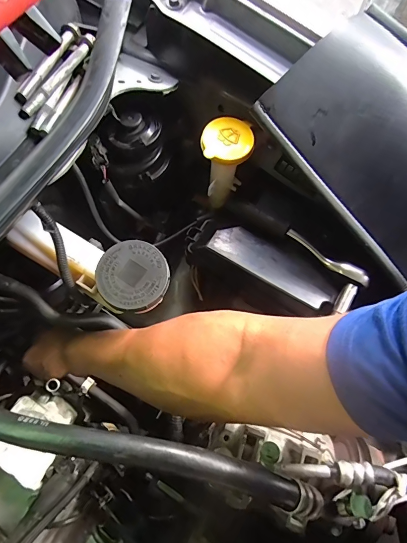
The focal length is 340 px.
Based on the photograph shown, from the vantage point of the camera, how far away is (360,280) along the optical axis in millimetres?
403

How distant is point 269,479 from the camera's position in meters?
0.260

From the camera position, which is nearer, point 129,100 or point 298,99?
point 298,99

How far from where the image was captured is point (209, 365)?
1.025 feet

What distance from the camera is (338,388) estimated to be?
0.225m

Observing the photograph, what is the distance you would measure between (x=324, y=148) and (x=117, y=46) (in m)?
0.219

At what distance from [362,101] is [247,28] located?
141 millimetres

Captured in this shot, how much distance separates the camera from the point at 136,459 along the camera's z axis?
24.9 centimetres

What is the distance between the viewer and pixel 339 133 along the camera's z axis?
1.111 feet

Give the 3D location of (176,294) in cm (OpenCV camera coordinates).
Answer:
(-4.6, 3.9, 57.9)

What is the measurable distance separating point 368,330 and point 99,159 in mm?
327

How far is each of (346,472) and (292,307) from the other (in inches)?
7.38

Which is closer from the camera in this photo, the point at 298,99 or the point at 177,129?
the point at 298,99

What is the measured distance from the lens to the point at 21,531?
0.356 meters

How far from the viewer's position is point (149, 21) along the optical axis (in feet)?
1.265

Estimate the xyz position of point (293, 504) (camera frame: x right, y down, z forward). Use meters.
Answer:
(0.069, 0.179, 0.262)

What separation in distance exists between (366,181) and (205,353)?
0.781 feet

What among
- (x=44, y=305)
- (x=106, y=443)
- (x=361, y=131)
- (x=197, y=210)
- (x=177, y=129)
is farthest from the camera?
(x=197, y=210)

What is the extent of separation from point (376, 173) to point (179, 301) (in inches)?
13.73

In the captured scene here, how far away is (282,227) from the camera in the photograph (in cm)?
43.3

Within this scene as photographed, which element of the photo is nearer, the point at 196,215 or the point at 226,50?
the point at 226,50

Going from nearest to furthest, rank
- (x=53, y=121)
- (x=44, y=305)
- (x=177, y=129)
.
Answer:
(x=53, y=121), (x=44, y=305), (x=177, y=129)

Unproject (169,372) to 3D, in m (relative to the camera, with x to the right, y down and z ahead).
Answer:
(-0.033, 0.097, 0.331)
